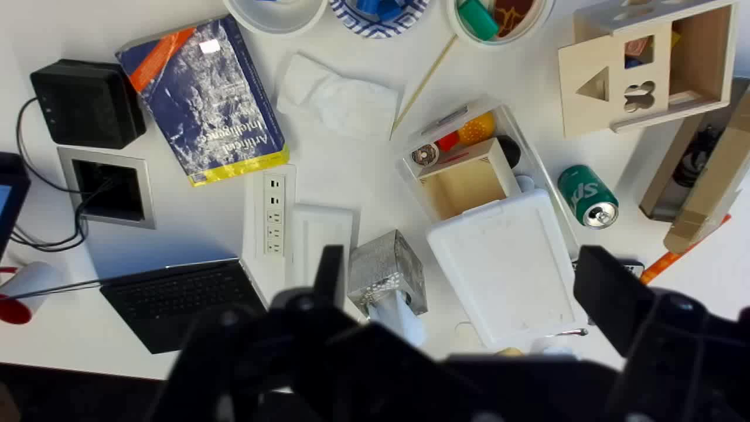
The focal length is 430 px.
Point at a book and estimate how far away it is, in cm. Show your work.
Position in the image: (205, 99)
Edge pixels: (173, 32), (233, 177)
Span in the image = sqrt((233 - 173)^2 + (177 - 32)^2) = 157 px
Physical span: about 23.6 cm
Distance = focal length * physical span / span in the image = 430 * 23.6 / 157 = 64.6 cm
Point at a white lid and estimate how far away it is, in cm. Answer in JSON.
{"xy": [507, 269], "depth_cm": 73.8}
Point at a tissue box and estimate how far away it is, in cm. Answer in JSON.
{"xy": [387, 273], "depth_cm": 74.4}
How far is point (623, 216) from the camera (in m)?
0.83
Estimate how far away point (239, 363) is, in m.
0.10
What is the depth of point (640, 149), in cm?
75.4
